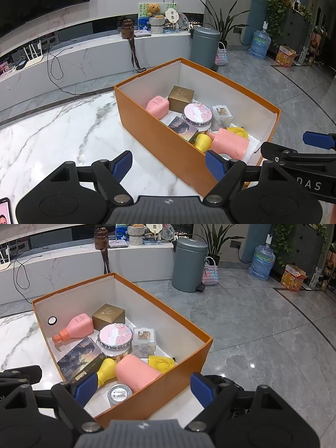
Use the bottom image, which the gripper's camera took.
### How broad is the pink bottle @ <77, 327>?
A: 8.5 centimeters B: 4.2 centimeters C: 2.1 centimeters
B

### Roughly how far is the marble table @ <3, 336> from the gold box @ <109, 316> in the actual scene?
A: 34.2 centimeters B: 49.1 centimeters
A

